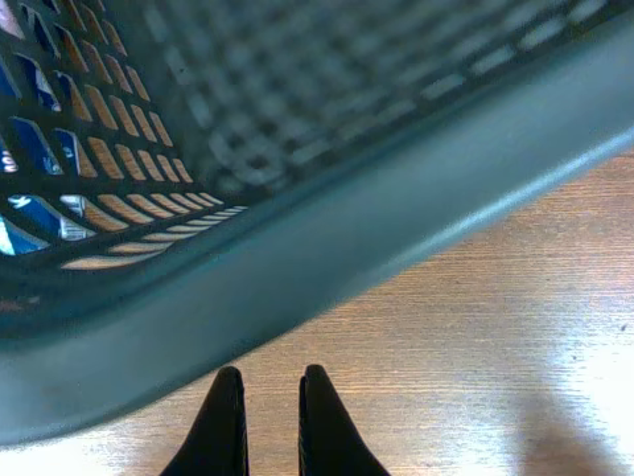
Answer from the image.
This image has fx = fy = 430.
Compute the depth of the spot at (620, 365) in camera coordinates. 336 mm
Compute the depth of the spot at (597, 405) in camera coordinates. 337 mm
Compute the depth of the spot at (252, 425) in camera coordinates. 342 mm
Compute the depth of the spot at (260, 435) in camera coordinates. 343 mm
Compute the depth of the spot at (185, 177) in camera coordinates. 307 mm
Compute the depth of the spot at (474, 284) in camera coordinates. 336 mm
